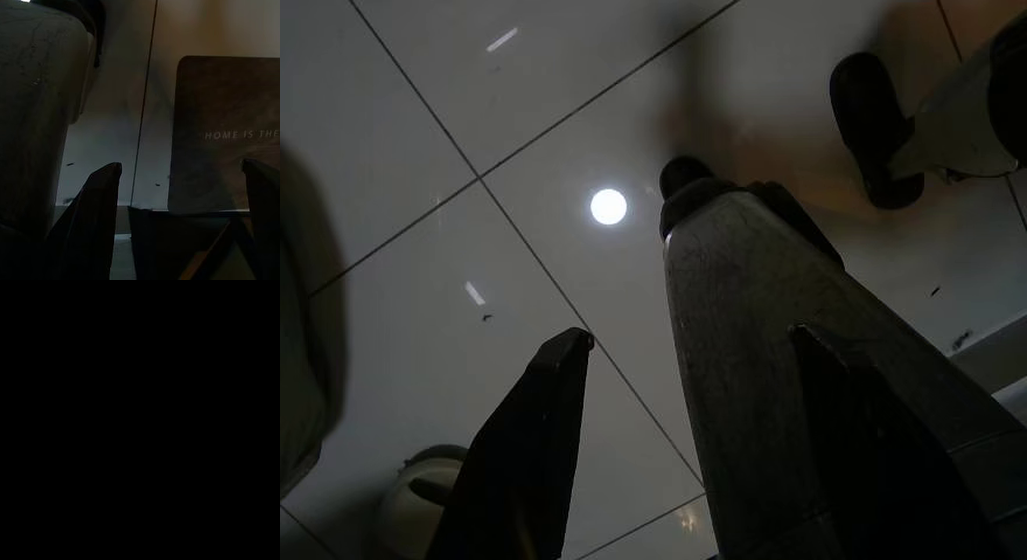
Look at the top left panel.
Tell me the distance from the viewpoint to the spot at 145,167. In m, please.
0.687 meters or so.
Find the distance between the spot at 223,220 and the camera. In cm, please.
Its depth is about 75.2 centimeters.
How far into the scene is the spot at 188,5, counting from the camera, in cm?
Looks like 55.5 centimeters.
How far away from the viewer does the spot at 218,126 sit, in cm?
The camera is 66.0 centimeters from the spot at 218,126.
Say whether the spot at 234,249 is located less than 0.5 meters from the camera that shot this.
nope
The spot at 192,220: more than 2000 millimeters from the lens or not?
nope
